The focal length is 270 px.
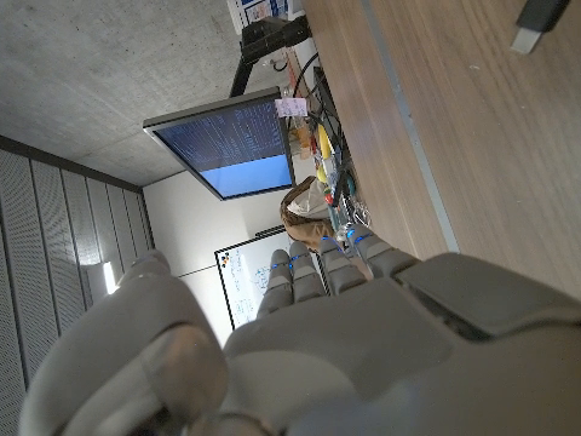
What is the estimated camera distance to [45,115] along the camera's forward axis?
50.74 inches

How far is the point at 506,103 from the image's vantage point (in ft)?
0.58

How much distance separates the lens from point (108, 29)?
3.422 feet

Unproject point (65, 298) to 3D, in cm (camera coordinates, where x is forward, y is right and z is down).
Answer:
(139.7, -131.9, 43.4)

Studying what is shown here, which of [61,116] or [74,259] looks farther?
[74,259]

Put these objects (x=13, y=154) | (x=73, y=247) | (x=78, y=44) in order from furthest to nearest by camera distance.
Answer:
(x=73, y=247), (x=13, y=154), (x=78, y=44)

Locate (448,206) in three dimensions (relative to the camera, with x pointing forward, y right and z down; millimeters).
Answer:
(266, 141, -9)

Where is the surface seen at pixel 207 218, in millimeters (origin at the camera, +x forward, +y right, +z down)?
(2406, -778, 9)

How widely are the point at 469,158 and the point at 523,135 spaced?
0.161 feet

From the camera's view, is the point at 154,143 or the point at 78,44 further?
the point at 154,143

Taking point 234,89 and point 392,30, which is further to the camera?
point 234,89

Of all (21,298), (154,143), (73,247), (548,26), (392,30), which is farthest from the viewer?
(154,143)

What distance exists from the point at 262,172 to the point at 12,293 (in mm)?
1340

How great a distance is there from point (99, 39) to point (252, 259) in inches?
59.12

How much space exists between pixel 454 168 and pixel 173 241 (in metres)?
2.49

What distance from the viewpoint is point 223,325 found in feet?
7.22

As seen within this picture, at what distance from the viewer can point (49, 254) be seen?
1.38m

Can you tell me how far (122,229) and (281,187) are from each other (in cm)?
156.5

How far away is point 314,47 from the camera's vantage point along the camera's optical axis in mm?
812

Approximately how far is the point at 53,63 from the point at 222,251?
4.672 feet

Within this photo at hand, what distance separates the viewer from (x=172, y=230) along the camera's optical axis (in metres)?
2.40

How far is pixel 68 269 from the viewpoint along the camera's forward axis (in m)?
1.47

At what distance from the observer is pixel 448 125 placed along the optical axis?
23.4 cm
